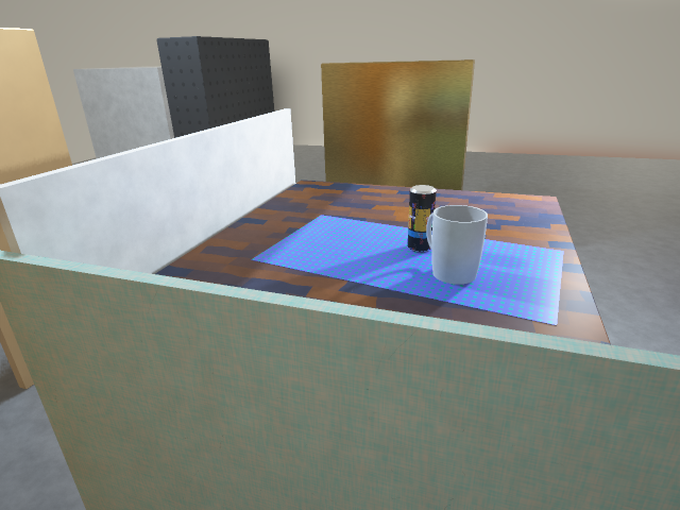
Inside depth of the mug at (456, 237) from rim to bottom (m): 0.119
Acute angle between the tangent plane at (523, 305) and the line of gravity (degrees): 90
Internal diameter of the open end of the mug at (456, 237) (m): 0.089
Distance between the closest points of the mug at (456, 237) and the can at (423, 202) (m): 0.021
